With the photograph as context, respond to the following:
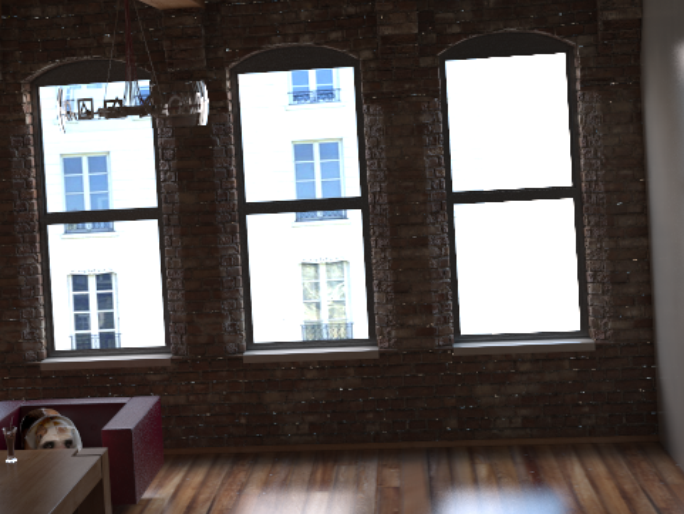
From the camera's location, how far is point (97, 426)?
7993mm

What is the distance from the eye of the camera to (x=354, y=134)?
8.92 meters

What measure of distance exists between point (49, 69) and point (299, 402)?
9.73 ft

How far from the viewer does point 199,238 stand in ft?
29.1

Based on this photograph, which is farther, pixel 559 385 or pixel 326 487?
pixel 559 385

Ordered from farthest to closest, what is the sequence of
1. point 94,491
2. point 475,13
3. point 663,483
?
1. point 475,13
2. point 663,483
3. point 94,491

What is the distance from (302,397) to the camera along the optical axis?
8950 millimetres

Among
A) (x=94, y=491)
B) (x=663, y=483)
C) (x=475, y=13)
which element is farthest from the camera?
(x=475, y=13)

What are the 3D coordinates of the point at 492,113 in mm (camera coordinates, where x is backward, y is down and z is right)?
(-8858, -1007, 1051)

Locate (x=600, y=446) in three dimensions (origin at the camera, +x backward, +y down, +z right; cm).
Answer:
(-877, 126, 173)

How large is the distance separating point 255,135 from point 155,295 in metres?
1.36

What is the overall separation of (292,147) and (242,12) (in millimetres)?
1029

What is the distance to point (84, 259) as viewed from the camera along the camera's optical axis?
358 inches

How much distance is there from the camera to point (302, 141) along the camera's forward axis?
8.94m

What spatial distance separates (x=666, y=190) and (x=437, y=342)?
6.23 ft

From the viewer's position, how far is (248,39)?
864cm

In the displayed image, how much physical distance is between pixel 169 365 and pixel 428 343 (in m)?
1.83

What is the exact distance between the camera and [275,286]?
904 centimetres

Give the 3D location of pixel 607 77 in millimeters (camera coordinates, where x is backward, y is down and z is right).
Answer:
(-8584, -1213, 1789)

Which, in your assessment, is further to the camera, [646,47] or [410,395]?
[410,395]

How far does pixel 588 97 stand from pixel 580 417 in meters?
2.18

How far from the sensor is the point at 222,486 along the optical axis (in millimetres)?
8194

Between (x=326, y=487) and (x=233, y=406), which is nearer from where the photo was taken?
(x=326, y=487)
